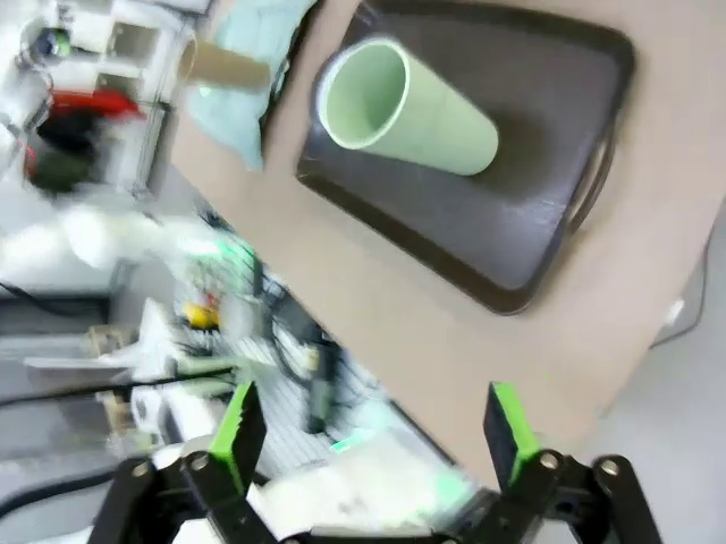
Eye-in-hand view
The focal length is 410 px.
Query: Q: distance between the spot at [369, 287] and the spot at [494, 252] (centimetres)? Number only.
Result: 17.0
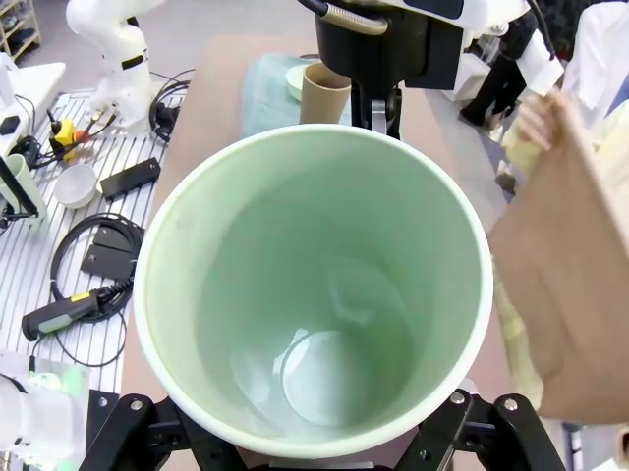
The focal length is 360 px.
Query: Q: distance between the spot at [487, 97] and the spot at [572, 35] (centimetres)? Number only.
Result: 79.5
